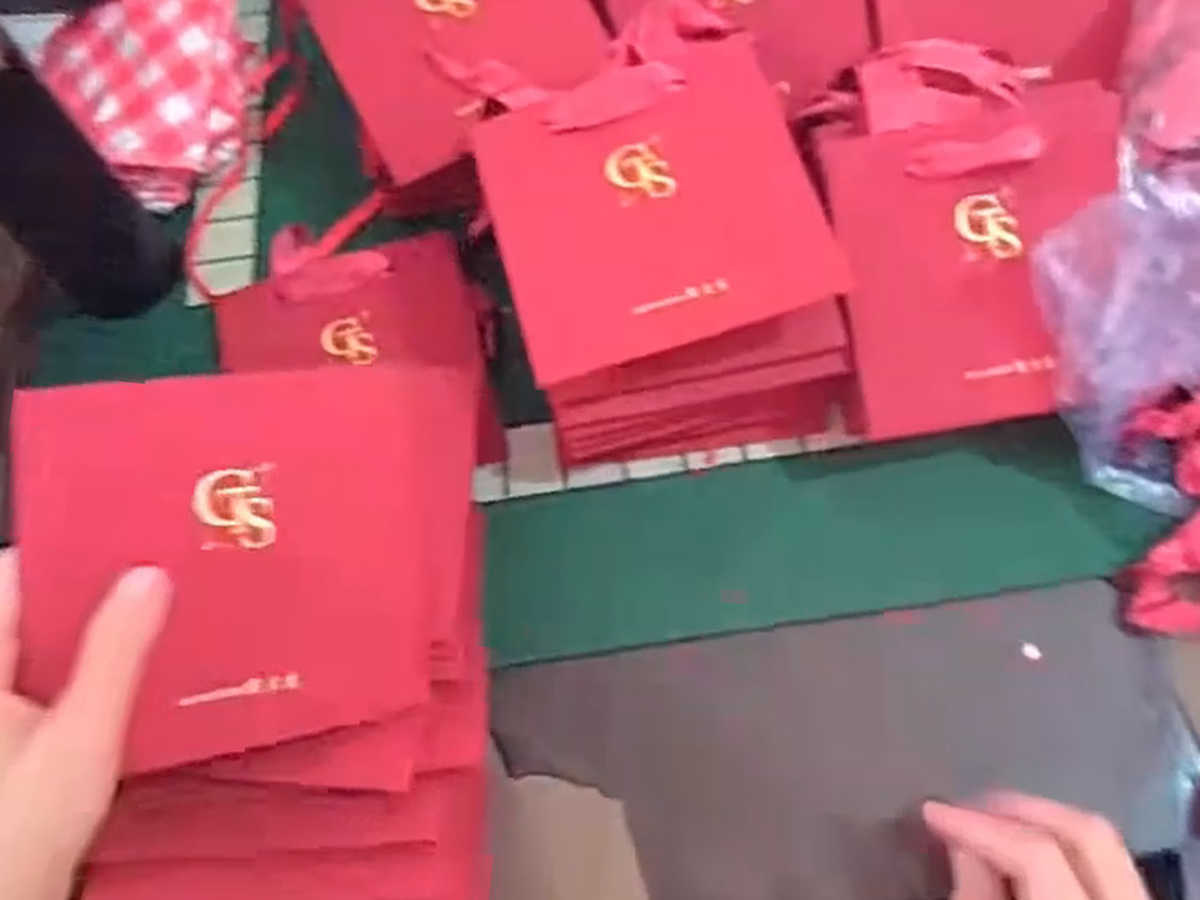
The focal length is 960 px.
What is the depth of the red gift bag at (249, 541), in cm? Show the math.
Opposite edges: (10, 529), (471, 529)
Physical size ≈ 17.6 cm
Apparent size = 471 - 10 = 461 px
Depth = focal length × physical size / apparent size = 960 × 17.6 / 461 = 36.7 cm
